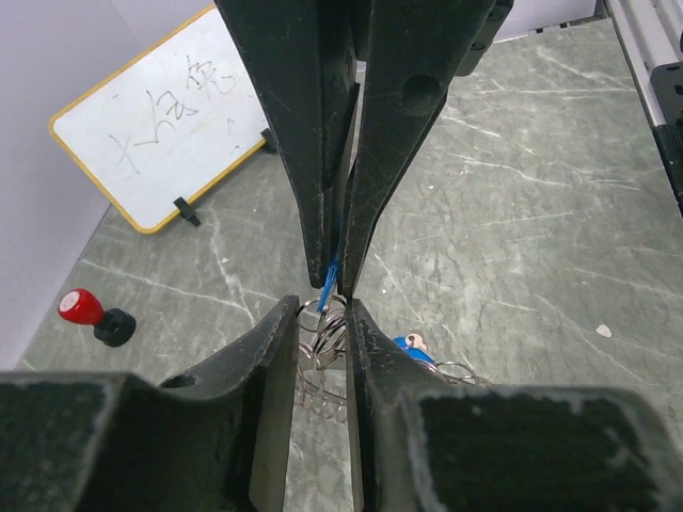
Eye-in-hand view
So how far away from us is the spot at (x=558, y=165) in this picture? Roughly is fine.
41 cm.
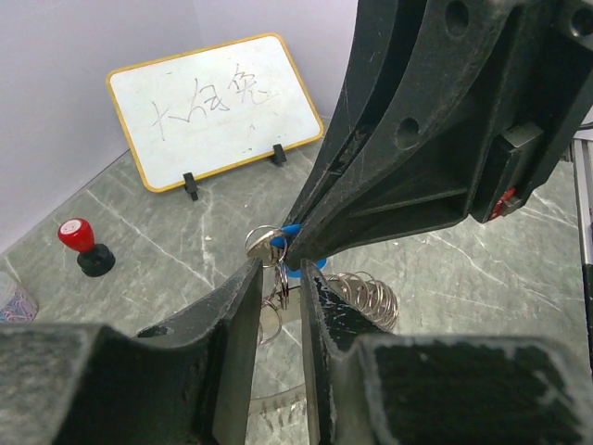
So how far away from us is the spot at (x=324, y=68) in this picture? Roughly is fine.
69 cm.
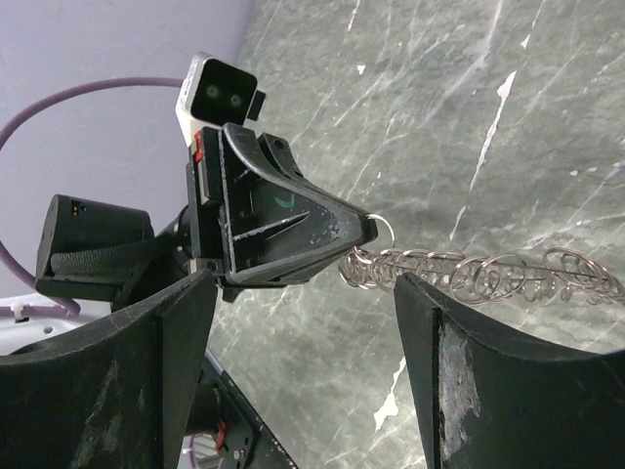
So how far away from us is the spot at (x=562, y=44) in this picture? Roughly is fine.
28 cm.
